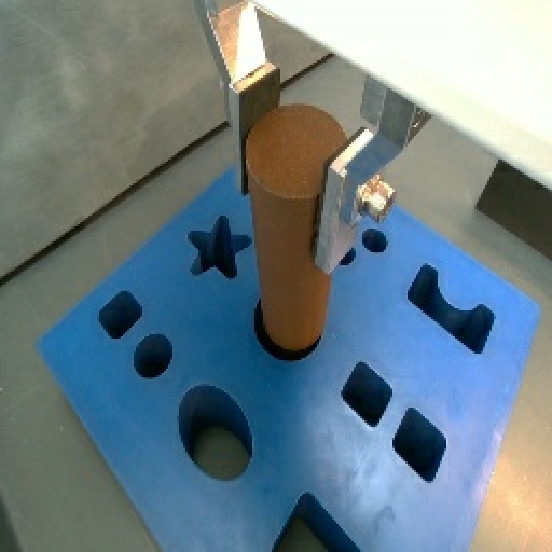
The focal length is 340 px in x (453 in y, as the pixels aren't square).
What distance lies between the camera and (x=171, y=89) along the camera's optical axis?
0.35 meters

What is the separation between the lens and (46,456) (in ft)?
0.72

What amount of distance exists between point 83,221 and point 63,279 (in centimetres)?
4.9

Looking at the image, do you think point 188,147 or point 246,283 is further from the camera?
point 188,147

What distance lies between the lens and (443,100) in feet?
0.22

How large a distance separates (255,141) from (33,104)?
0.802 feet

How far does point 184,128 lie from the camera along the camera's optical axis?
0.36 m

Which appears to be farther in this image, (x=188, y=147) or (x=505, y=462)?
(x=188, y=147)

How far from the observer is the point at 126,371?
19.4 cm

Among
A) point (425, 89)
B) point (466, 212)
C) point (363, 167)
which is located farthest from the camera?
point (466, 212)

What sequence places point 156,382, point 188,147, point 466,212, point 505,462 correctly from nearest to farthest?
point 156,382
point 505,462
point 466,212
point 188,147

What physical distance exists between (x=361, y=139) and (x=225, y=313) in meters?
0.12

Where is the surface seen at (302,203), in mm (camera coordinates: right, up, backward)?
(12, 21, -126)

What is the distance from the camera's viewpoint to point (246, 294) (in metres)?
0.22

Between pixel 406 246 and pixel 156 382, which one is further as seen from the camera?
pixel 406 246

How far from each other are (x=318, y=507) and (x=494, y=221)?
288mm

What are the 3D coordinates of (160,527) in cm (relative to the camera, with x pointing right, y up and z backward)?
(-5.1, -8.8, -15.7)

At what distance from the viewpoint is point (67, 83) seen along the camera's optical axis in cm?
29.0

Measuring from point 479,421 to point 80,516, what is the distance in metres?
0.24

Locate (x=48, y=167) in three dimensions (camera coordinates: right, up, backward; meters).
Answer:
(-0.190, 0.072, -0.288)

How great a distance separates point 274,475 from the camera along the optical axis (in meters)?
0.17

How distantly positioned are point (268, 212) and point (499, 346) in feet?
0.55

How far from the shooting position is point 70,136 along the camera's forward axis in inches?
11.64
